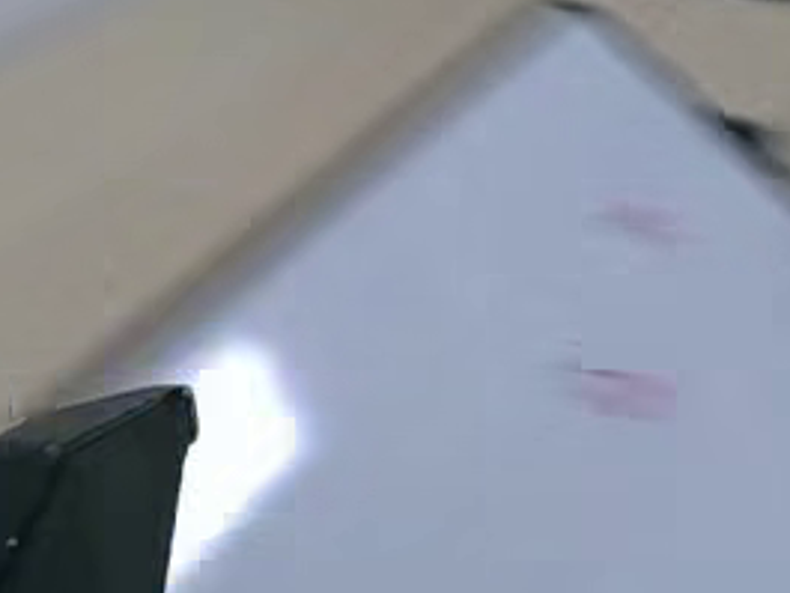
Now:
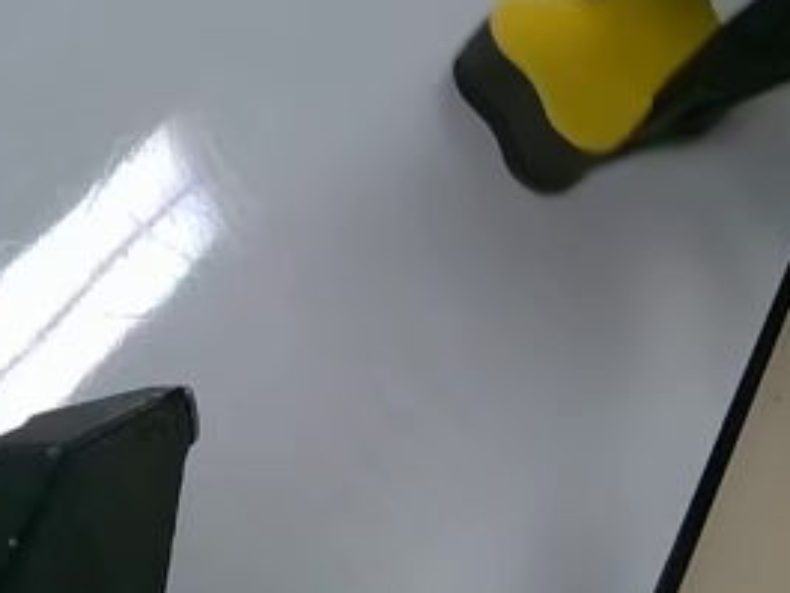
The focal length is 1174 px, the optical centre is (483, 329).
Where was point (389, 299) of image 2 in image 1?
out of view
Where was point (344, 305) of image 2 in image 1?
out of view
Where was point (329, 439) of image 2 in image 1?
out of view
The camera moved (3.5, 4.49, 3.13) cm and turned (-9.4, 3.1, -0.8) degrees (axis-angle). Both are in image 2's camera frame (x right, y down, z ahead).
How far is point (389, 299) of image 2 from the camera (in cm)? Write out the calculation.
Same point in image 1: out of view, so can't triangulate
Depth ≈ 21.4 cm
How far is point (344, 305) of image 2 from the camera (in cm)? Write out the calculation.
Same point in image 1: out of view, so can't triangulate
Depth ≈ 20.8 cm
